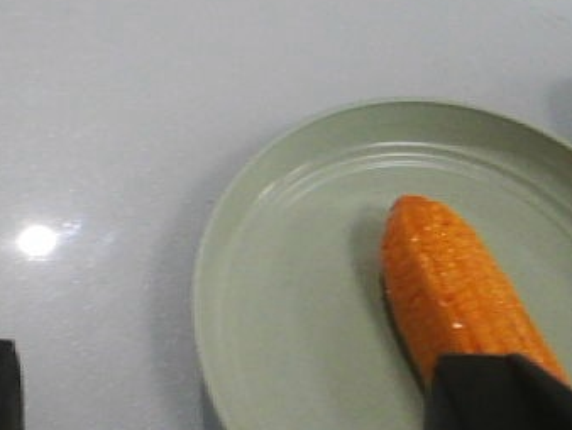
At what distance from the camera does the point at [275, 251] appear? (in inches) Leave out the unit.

13.4

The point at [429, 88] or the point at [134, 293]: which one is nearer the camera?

point at [134, 293]

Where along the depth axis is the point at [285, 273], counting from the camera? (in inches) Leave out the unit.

13.3

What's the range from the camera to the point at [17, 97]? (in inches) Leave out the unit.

14.8

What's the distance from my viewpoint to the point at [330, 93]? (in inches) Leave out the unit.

15.9

